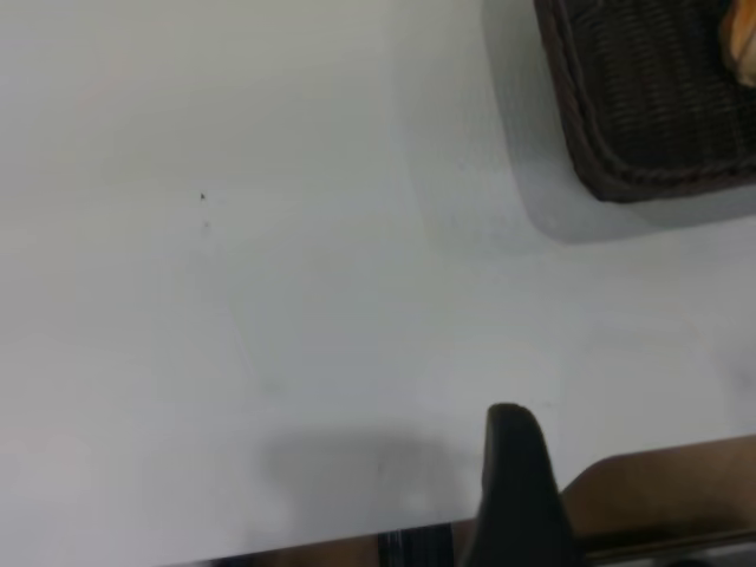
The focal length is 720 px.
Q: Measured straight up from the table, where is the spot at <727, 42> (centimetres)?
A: 3.9 cm
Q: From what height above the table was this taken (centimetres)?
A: 46.0 cm
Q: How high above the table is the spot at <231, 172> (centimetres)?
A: 0.0 cm
